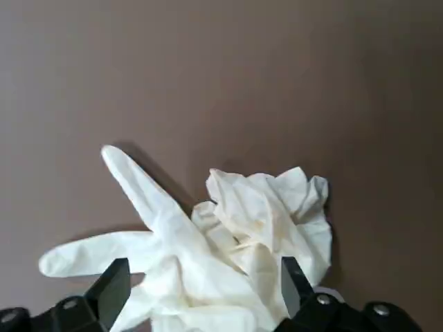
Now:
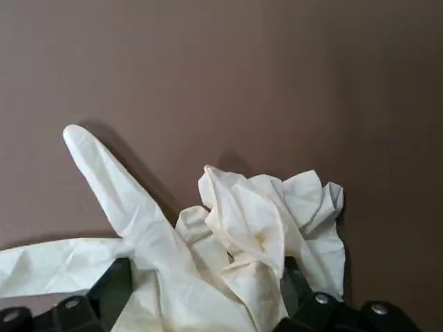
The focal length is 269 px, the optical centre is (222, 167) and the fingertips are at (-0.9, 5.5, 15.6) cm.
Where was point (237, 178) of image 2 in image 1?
[237, 177]
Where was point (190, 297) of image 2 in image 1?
[206, 273]
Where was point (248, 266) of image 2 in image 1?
[250, 246]
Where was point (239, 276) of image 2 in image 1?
[243, 255]
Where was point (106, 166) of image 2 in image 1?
[136, 175]
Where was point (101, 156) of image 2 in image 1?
[131, 168]
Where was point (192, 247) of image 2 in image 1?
[206, 234]
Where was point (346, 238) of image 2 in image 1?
[332, 221]
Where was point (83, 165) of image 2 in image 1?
[118, 176]
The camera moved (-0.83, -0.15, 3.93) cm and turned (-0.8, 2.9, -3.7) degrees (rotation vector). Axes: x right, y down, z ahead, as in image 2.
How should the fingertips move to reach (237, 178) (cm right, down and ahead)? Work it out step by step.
Match in image 1: (237, 177)
Lens distortion: small
With the camera's turn undone = (237, 177) rotated by (0.8, -2.9, 3.7) degrees = (223, 174)
Parallax in x = 223 - 237 = -14 px
Pixels from centre = 223 - 222 = 1 px
Depth = (focal length * move right - pixels from centre * move ahead) / parallax = (269 * (-0.83) - 1 * 3.93) / (-14) = (-223.27 - 3.93) / (-14) = -227.2 / (-14) = 16.2 cm
Right of the camera = (x - centre x) * depth / focal length = (237 - 222) * 16.2 / 269 = 0.9 cm
Down from the camera = (y - centre y) * depth / focal length = (178 - 167) * 16.2 / 269 = 0.7 cm
From the fingertips = (right, down, depth) - fingertips = (0.9, 0.7, 16.2) - (-0.9, 5.5, 15.6) = (1.8, -4.8, 0.6) cm
Between the fingers? no
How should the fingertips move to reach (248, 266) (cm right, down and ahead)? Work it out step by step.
Match in image 1: (250, 246)
Lens distortion: small
With the camera's turn undone = (250, 246) rotated by (0.8, -2.9, 3.7) degrees = (231, 243)
Parallax in y = 243 - 266 = -23 px
Pixels from centre = 243 - 167 = 76 px
Depth = (focal length * move down - pixels from centre * move ahead) / parallax = (269 * (-0.15) - 76 * 3.93) / (-23) = (-40.35 - 298.68) / (-23) = -339.03 / (-23) = 14.7 cm
Right of the camera = (x - centre x) * depth / focal length = (248 - 222) * 14.7 / 269 = 1.4 cm
Down from the camera = (y - centre y) * depth / focal length = (266 - 167) * 14.7 / 269 = 5.4 cm
From the fingertips = (right, down, depth) - fingertips = (1.4, 5.4, 14.7) - (-0.9, 5.5, 15.6) = (2.3, -0.1, -0.9) cm
Between the fingers? maybe
